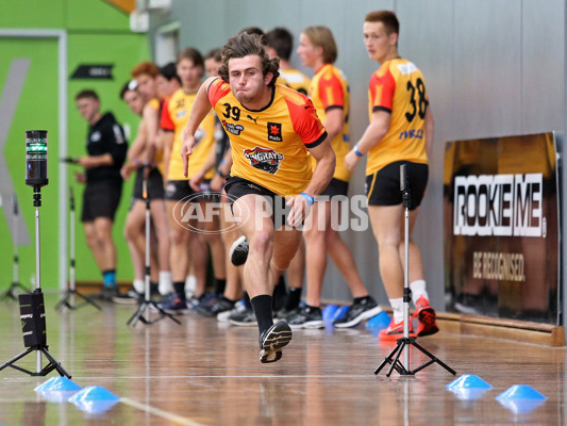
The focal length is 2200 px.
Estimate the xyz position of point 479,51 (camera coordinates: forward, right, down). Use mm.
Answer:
(16054, 1429, -1177)

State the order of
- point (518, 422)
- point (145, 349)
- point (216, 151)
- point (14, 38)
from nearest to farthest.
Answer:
point (518, 422), point (145, 349), point (216, 151), point (14, 38)

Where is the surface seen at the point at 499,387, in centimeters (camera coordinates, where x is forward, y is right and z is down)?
(1035, 102, 82)

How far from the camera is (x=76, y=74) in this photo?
29.5 metres

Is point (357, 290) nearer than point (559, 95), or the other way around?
point (559, 95)

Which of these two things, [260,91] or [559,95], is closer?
[260,91]

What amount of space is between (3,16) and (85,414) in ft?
69.4

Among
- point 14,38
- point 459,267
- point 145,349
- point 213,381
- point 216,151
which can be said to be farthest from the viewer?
point 14,38

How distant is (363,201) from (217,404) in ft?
34.6

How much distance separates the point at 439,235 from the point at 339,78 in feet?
4.77

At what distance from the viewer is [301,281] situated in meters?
18.1

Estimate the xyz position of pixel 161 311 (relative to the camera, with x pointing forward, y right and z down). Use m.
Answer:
(17.78, -0.99, 0.80)

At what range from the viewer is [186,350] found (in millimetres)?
13653

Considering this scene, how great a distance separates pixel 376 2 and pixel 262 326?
8184mm

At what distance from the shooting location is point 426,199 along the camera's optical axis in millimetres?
17615

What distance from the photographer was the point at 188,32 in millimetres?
28182

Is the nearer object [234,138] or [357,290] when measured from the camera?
[234,138]

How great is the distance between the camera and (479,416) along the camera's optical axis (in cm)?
865

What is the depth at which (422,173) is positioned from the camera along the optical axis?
14.9 m

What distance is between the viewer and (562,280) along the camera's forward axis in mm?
14064

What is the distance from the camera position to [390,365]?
38.0 feet

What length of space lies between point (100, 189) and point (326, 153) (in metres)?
13.8

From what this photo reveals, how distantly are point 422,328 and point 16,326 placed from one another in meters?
4.93
